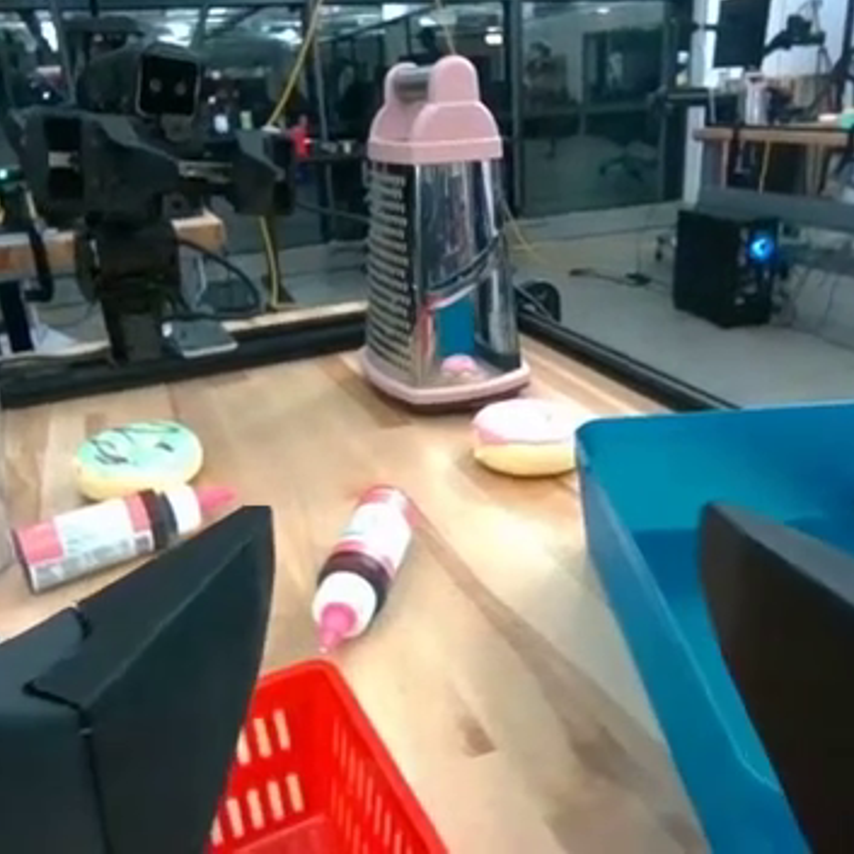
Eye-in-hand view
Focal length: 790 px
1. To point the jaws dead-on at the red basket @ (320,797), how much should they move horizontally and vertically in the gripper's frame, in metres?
Left by 0.050 m and down by 0.166 m
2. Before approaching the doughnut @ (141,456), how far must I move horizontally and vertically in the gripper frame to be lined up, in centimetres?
Left by 20.0 cm and down by 15.0 cm
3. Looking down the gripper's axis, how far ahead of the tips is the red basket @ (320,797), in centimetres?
Roughly 11.3 cm
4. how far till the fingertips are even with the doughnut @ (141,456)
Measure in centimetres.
Roughly 37.1 cm
